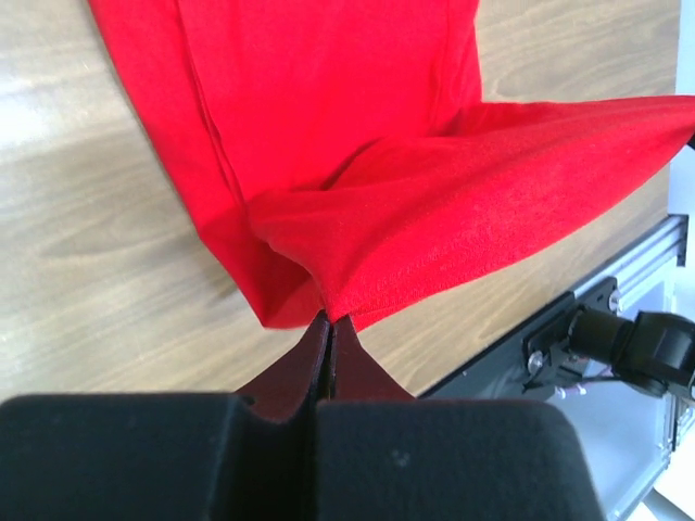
Say the depth of the spot at pixel [480, 63]. -> Approximately 15 inches
Say the depth of the spot at pixel [428, 310]. -> Approximately 16 inches
Which one's nearer, the spot at pixel [598, 254] or the spot at pixel [267, 309]? -> The spot at pixel [267, 309]
Compute the depth of the spot at pixel [140, 237] in camera coordinates. -> Approximately 10 inches
From where this photo was taken, how far away is the spot at pixel [111, 165]? -> Approximately 9 inches
How far does the spot at pixel [102, 127] lie from the point of view of this shot? -> Approximately 9 inches
